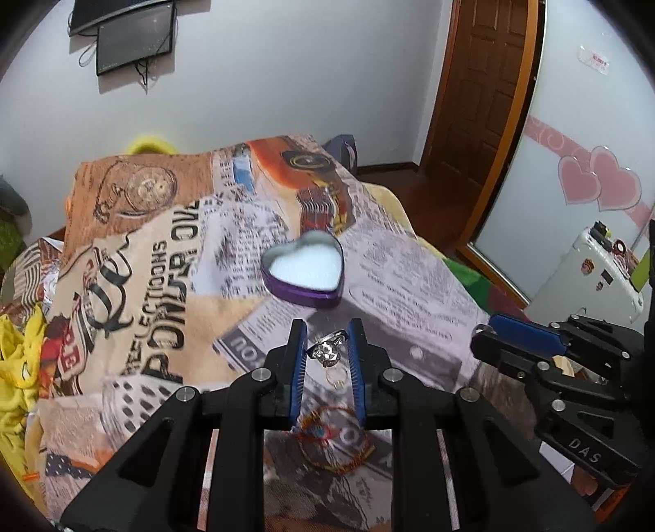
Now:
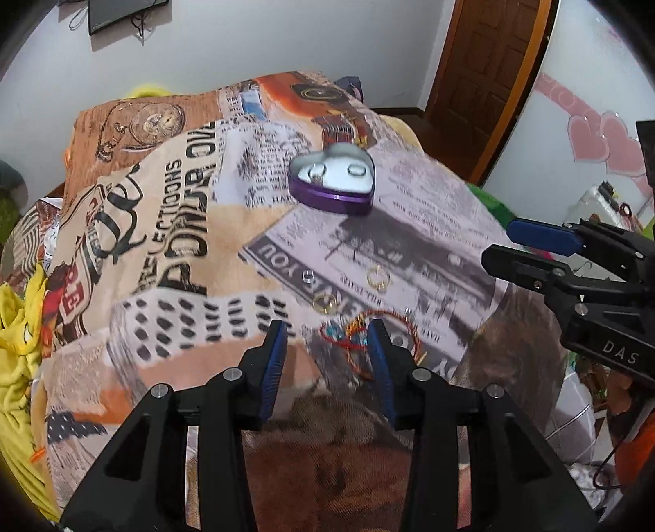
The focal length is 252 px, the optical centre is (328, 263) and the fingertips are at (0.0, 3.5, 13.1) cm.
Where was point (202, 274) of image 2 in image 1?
[179, 364]
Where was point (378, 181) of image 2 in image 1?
[349, 271]
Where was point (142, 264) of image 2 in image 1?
[129, 346]
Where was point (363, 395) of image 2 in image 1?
[309, 481]
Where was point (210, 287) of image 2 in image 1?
[185, 377]
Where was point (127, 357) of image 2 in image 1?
[116, 428]
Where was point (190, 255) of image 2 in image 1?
[168, 347]
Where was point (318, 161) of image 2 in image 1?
[291, 250]
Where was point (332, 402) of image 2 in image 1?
[279, 484]
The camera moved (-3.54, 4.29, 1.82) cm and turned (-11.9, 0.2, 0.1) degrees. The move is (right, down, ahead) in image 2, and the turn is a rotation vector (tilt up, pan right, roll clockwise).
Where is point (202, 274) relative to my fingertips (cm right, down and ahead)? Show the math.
In image 1: (179, 364)
Lens distortion: too large to triangulate
Depth ≈ 17.9 cm
Right of the camera ≈ -9.9 cm
Down from the camera ≈ 0.8 cm
Offset = (right, down, depth) - fingertips = (-9.9, 0.8, 17.9) - (0.0, 3.5, 13.1) = (-9.9, -2.7, 4.8) cm
Between the fingers? no
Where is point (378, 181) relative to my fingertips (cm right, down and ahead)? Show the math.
In image 1: (349, 271)
Lens distortion: too large to triangulate
Depth ≈ 29.9 cm
Right of the camera ≈ 6.3 cm
Down from the camera ≈ -10.2 cm
Offset = (right, down, depth) - fingertips = (6.3, -10.2, 29.9) - (0.0, 3.5, 13.1) = (6.3, -13.7, 16.8) cm
Between the fingers? no
